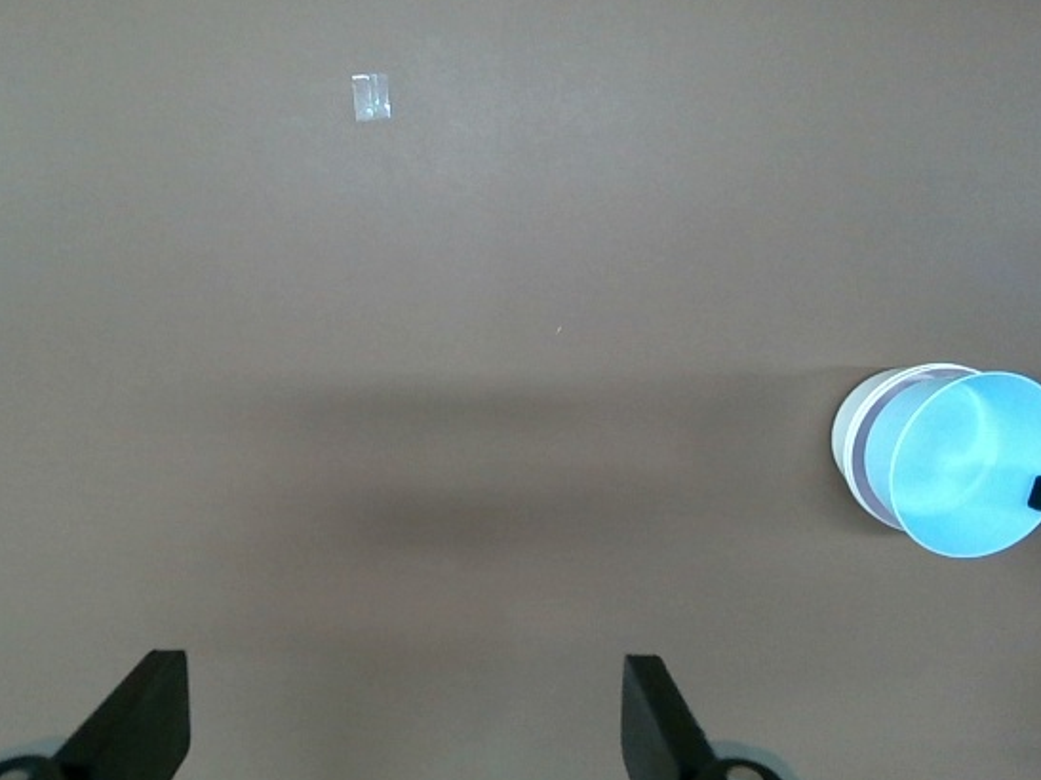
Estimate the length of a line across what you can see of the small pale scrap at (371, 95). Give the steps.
Real size ~ 3.0 cm
Opposite edges: (369, 75), (374, 121)
Size in the image = sqrt((374 - 369)**2 + (121 - 75)**2) = 46 px
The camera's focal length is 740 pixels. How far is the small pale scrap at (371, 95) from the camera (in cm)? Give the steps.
Depth = focal length * real size / size in the image = 740 * 3.0 / 46 = 48.3 cm
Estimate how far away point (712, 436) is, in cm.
55.4
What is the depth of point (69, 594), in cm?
59.6
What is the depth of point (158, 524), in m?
0.58
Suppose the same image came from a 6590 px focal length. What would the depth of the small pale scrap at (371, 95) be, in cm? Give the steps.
Depth = focal length * real size / size in the image = 6590 * 3.0 / 46 = 429.8 cm
